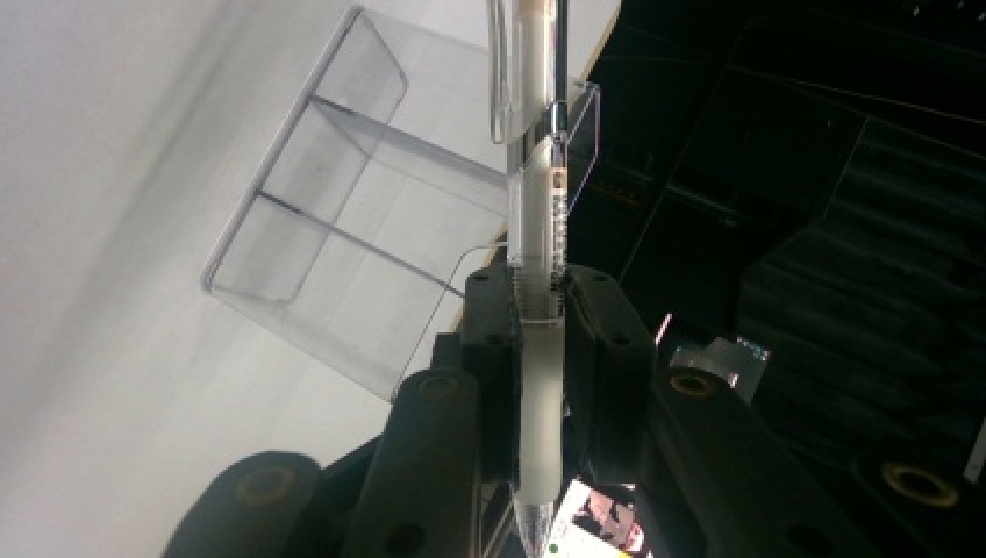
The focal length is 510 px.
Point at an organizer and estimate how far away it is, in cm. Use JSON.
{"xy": [368, 226], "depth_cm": 17.5}
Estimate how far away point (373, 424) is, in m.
0.408
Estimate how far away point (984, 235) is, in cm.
343.1
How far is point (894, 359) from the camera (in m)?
3.450
